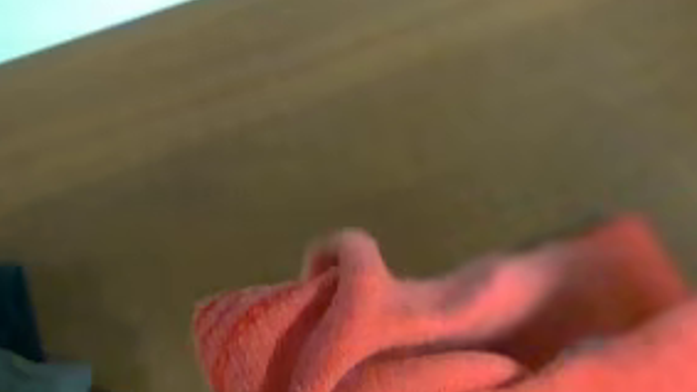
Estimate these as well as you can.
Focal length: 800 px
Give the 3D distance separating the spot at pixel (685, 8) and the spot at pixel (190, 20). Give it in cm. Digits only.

45.1

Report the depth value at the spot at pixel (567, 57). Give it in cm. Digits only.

71.2

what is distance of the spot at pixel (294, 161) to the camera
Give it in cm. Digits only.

66.1

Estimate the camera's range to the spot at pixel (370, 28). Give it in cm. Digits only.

72.3

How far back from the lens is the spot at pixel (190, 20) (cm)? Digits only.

72.6

